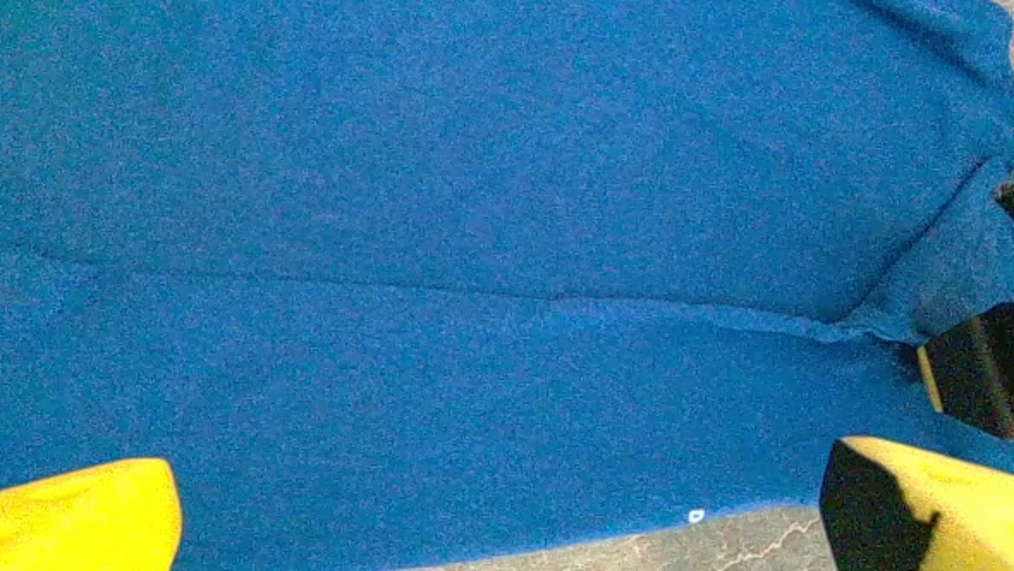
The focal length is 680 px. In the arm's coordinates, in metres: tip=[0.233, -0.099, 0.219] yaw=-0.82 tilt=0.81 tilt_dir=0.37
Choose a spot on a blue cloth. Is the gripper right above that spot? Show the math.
Blue cloth: pixel (471, 215)
Spot straight below the gripper: (323, 442)
Offset right in the image ≈ 0.064 m
Offset up in the image ≈ 0.103 m
Image right, in the arm's axes = (cos(yaw), sin(yaw)) = (cos(-0.82), sin(-0.82)) = (0.682, -0.731)
Image up, in the arm's axes = (-sin(yaw), cos(yaw)) = (0.731, 0.682)
Move = offset right × image right + offset up × image up = 0.064 × (0.682, -0.731) + 0.103 × (0.731, 0.682) = (0.119, 0.023) m
Goal = tip + move = (0.233, -0.099) + (0.119, 0.023) = (0.352, -0.076) m
Distance to move = √(0.119² + 0.023²) = 0.121 m
Lined up (within 0.02 m)? 0.121 ≥ 0.02, so no
